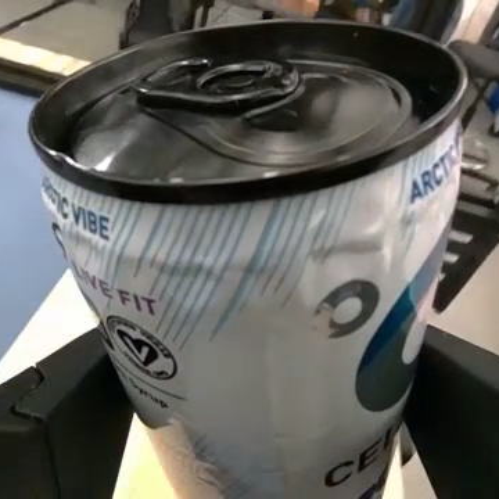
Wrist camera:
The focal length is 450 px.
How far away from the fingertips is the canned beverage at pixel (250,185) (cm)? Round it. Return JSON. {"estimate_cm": 7}
